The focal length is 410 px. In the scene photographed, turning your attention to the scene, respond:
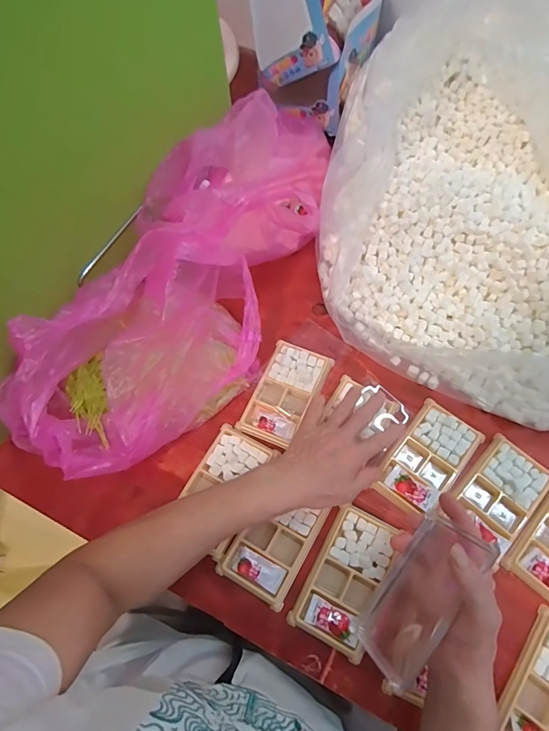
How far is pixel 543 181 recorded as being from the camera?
0.636m

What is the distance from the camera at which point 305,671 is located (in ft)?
1.260

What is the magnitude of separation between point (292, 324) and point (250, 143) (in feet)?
0.772

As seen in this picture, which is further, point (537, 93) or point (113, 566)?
point (537, 93)

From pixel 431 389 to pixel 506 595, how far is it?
0.244 meters

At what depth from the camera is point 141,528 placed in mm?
368

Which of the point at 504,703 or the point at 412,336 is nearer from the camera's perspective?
the point at 504,703

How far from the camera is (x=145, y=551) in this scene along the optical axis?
354 mm

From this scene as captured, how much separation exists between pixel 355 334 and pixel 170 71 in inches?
16.44

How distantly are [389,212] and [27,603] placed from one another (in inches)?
23.15

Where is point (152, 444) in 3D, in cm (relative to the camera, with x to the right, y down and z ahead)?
(-13.8, 9.2, 46.3)

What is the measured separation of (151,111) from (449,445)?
1.871 ft

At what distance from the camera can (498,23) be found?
2.094 ft

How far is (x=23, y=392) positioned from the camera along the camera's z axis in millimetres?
442

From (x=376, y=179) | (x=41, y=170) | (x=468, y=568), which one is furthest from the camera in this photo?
(x=376, y=179)

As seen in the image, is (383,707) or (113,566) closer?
(113,566)

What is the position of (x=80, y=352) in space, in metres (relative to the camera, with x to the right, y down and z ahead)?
(-0.221, -0.013, 0.474)

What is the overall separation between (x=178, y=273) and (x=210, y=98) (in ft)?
1.122

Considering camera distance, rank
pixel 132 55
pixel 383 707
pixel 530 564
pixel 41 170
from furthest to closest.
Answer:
pixel 132 55, pixel 41 170, pixel 530 564, pixel 383 707

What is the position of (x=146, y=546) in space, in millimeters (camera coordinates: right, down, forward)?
(-115, 163, 357)

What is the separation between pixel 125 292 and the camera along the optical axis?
464 mm

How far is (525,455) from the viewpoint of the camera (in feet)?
1.522

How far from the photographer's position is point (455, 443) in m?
0.477
